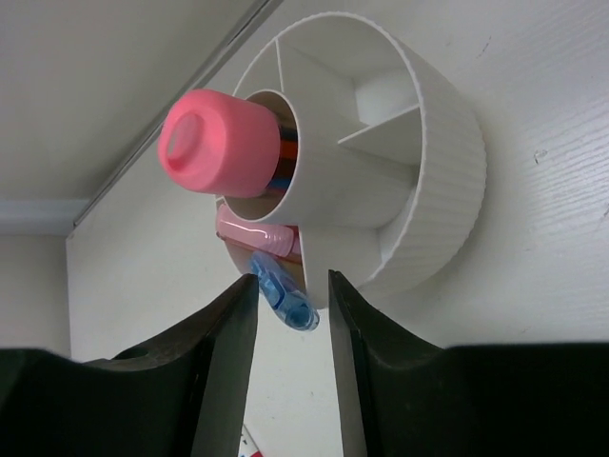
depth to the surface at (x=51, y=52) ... 16.3 inches
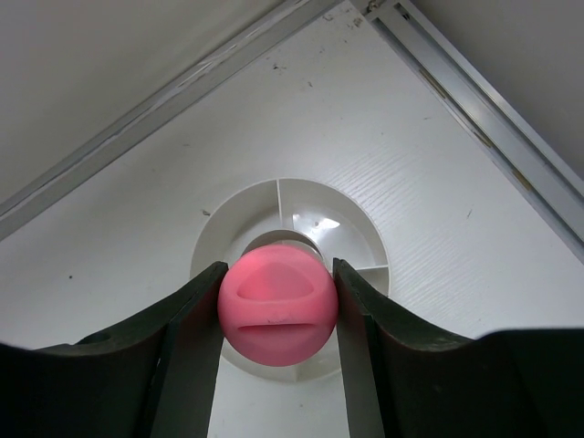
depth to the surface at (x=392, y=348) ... 2.5 inches
